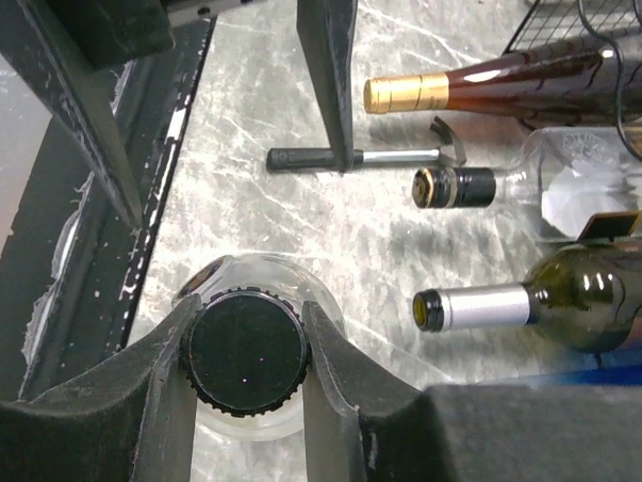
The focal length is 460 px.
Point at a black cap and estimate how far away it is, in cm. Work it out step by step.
Pixel: (244, 347)
Opposite edges: (212, 404), (281, 300)
Apparent size = sqrt((281 - 212)^2 + (404 - 300)^2) = 125 px
Real size ≈ 2.8 cm
Distance = focal length * real size / apparent size = 460 * 2.8 / 125 = 10.3 cm
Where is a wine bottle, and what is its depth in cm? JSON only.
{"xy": [548, 82], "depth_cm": 36.0}
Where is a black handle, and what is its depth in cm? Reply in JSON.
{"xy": [289, 159], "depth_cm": 39.2}
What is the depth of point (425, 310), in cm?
29.9
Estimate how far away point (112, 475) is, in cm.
6.3
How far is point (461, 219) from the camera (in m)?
0.39
